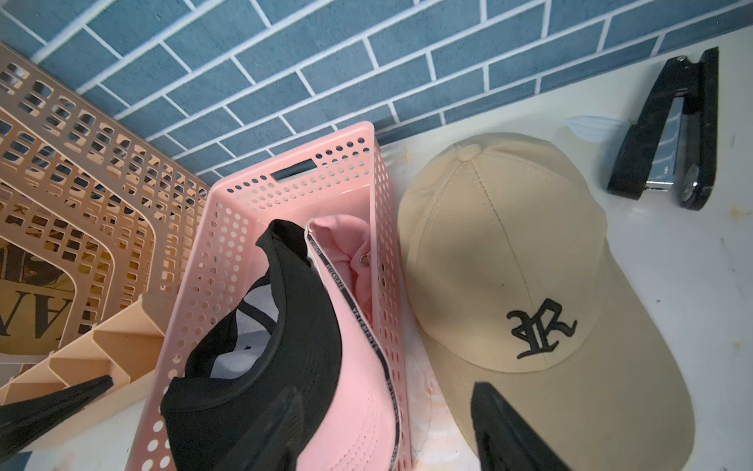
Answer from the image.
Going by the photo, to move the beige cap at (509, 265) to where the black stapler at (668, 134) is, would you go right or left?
right
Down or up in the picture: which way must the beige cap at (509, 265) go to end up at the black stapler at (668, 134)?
up
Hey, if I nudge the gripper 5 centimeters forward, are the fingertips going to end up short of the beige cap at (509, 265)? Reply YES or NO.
YES
